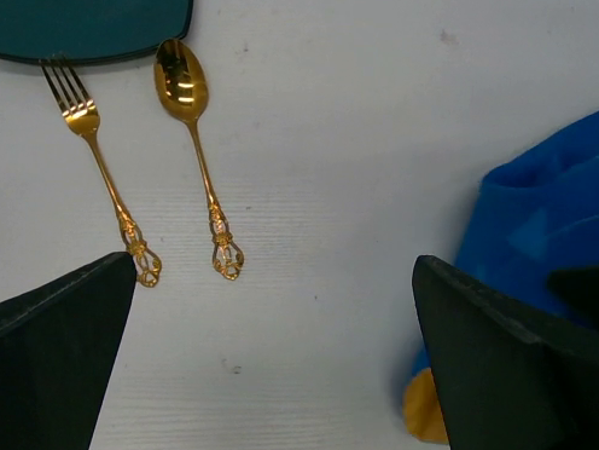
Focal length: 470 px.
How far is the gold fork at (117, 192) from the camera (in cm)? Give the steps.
Actual size ≈ 19.9 cm
Edge pixels: (55, 60), (158, 280)
Size in pixels = √((158 - 55)² + (280 - 60)²) = 243 px
Depth = focal length × actual size / size in pixels = 470 × 19.9 / 243 = 38.5 cm
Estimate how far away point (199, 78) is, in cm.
39.2
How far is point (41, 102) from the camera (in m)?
0.395
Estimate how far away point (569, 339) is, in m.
0.079
